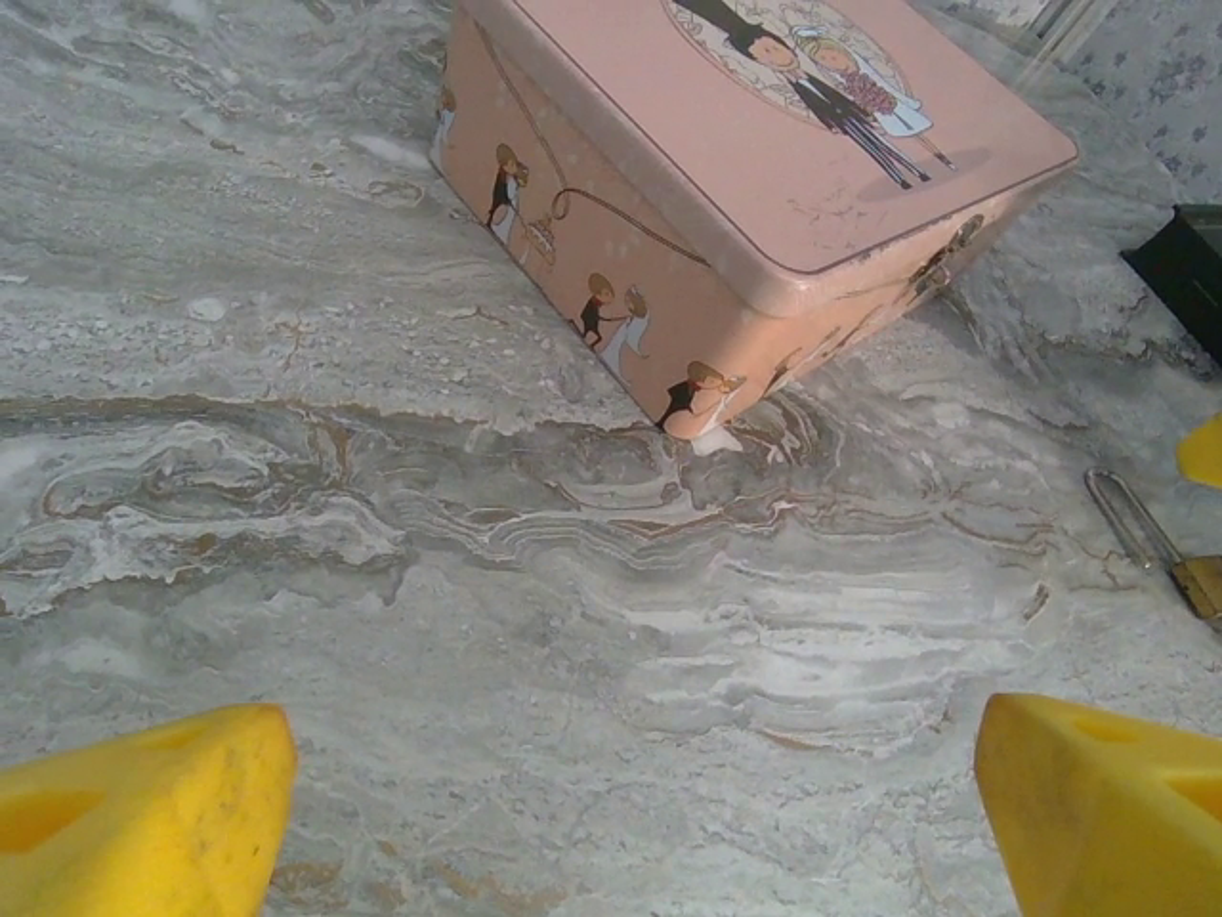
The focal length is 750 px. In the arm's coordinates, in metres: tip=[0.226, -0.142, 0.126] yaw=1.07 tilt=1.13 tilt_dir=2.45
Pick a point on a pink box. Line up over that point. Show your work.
Pink box: at (764, 172)
Where the gripper would land: (442, 864)
Error right in the image ~ 0.054 m
Error up in the image ~ 0.178 m
Image right, in the arm's axes = (cos(yaw), sin(yaw)) = (cos(1.07), sin(1.07)) = (0.480, 0.877)
Image up, in the arm's axes = (-sin(yaw), cos(yaw)) = (-0.877, 0.480)
Move = error right * image right + error up * image up = 0.054 * (0.480, 0.877) + 0.178 * (-0.877, 0.480) = (-0.130, 0.133) m
New position = tip + move = (0.226, -0.142) + (-0.130, 0.133) = (0.096, -0.009) m
Distance to move = sqrt((-0.130)**2 + 0.133**2) = 0.186 m
Lined up before moving (within 0.02 m)? 0.186 >= 0.02, so no
